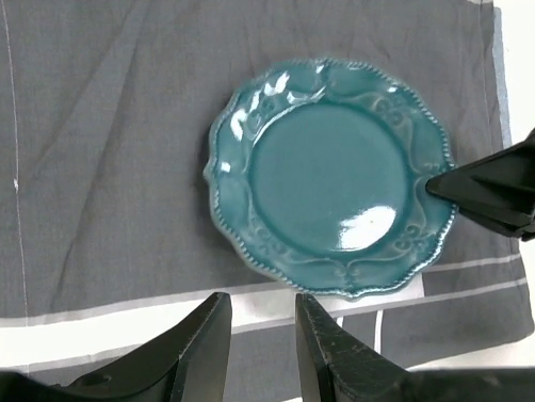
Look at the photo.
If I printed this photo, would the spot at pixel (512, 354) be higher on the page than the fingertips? No.
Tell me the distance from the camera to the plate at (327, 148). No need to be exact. Depth: 355 mm.
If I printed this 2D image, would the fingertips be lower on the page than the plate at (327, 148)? Yes.
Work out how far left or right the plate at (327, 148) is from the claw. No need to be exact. My estimate is 50 mm to the right.
